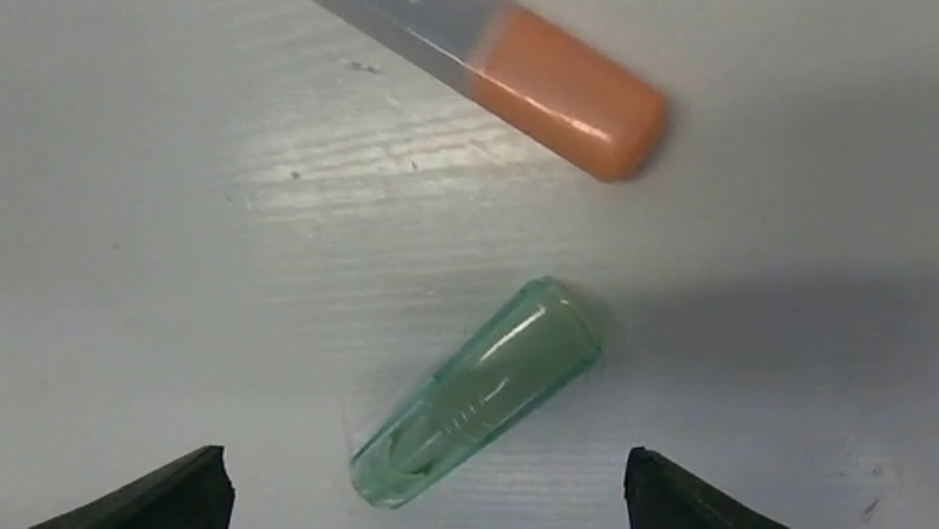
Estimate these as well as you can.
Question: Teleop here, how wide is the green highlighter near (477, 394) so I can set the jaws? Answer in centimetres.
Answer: approximately 2.5 cm

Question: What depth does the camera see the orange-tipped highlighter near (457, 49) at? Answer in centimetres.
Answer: approximately 17.0 cm

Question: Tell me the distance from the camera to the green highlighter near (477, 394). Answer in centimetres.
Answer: approximately 19.7 cm

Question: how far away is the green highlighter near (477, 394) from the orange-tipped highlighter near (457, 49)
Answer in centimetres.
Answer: approximately 8.6 cm

